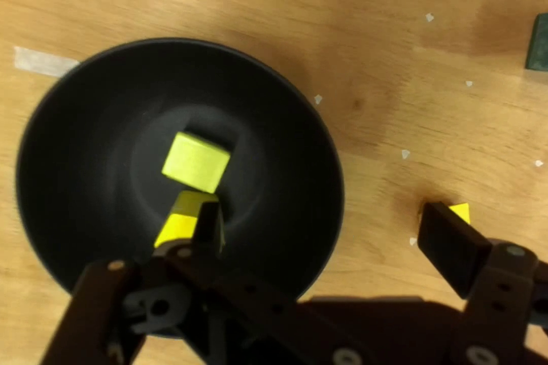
Can you tell whether the yellow-green block at (x=198, y=158) is broader than 0.5 inches?

yes

